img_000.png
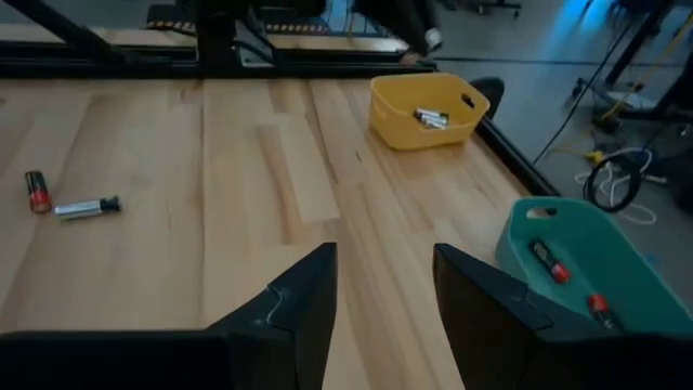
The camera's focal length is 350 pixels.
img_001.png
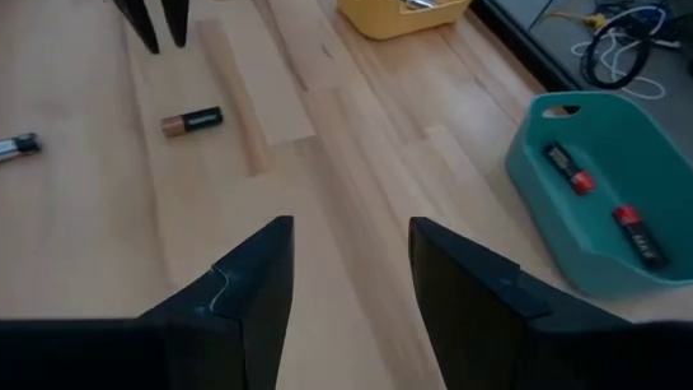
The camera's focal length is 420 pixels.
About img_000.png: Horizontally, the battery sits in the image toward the left.
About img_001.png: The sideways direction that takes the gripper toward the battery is left.
